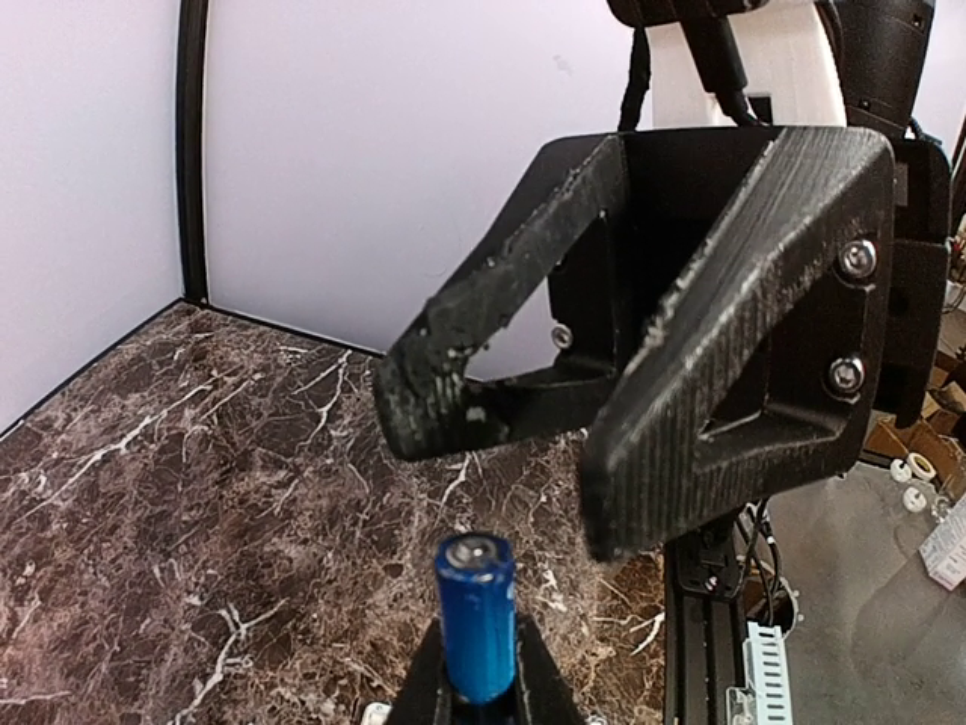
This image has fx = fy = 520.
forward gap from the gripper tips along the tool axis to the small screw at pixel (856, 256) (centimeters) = 0.7
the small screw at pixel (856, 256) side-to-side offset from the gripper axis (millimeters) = right: 61
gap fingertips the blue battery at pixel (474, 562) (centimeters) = 4.2
